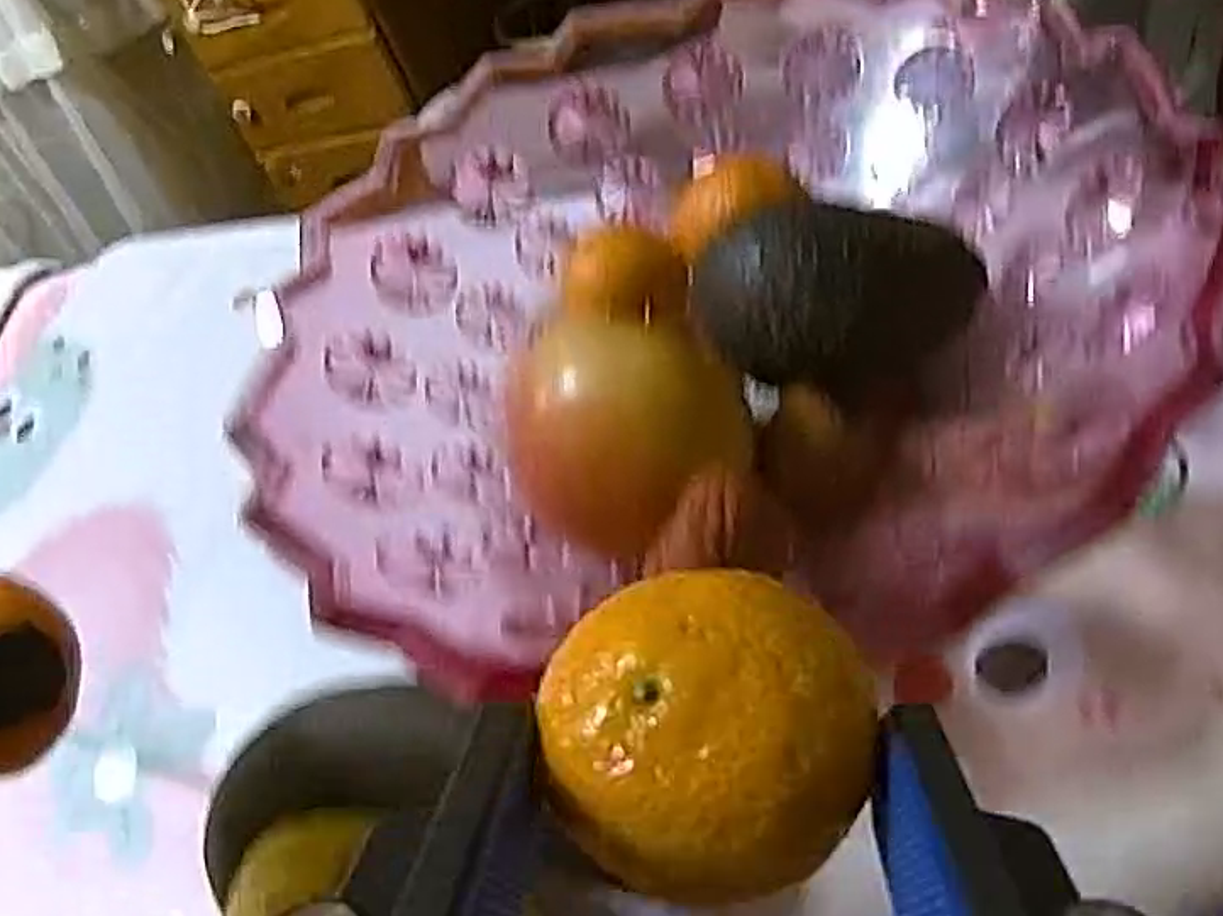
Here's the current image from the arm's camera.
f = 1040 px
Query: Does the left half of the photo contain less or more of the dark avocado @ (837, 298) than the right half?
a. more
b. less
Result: b
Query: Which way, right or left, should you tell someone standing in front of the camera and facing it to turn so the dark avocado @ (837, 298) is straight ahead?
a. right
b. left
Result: b
